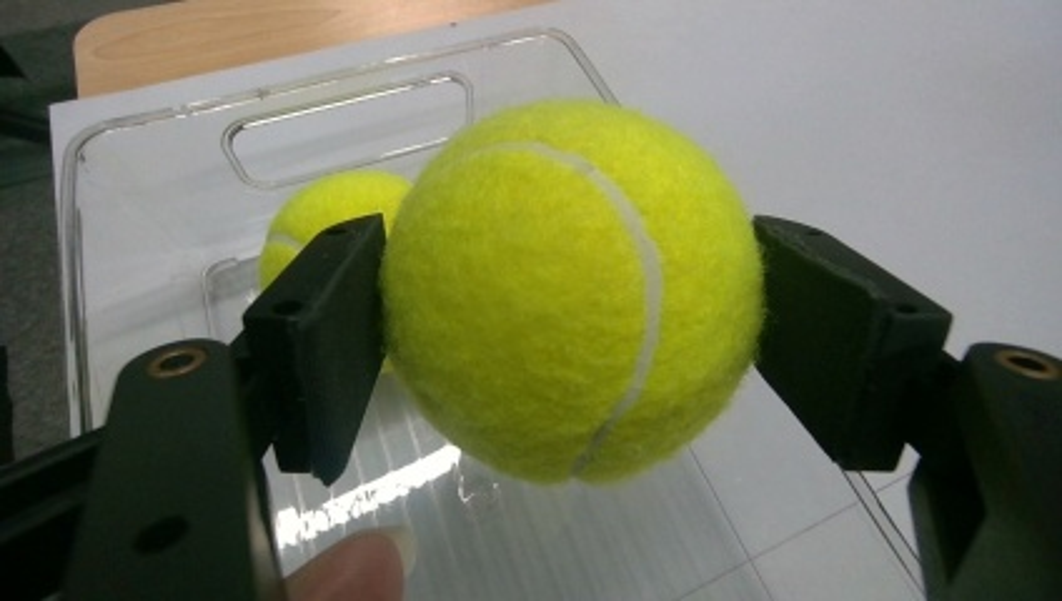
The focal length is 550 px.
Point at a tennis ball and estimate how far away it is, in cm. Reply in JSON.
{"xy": [572, 276], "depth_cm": 8.1}
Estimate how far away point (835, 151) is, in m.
0.277
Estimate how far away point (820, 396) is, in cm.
8.8
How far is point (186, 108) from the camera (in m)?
0.162
